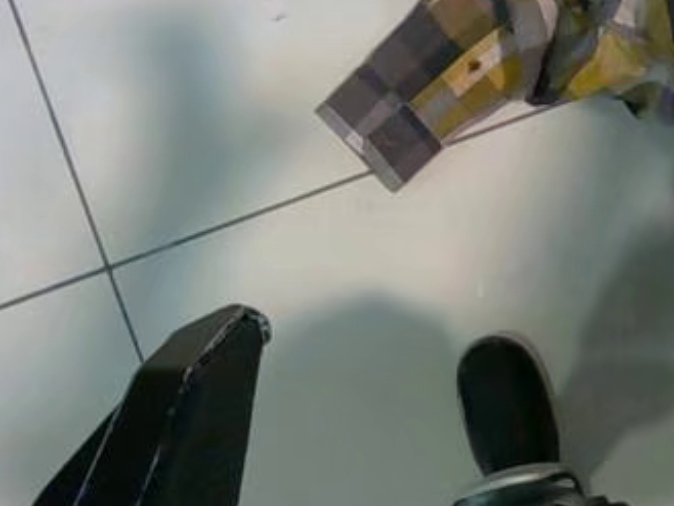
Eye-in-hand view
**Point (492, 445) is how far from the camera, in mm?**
about 641 millimetres

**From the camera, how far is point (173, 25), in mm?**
about 675 millimetres

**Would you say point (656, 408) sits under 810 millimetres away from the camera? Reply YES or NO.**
YES

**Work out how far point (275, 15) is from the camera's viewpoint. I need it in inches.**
about 26.2 inches

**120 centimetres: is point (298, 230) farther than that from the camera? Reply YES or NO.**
NO

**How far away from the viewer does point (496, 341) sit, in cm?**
about 65.0 centimetres

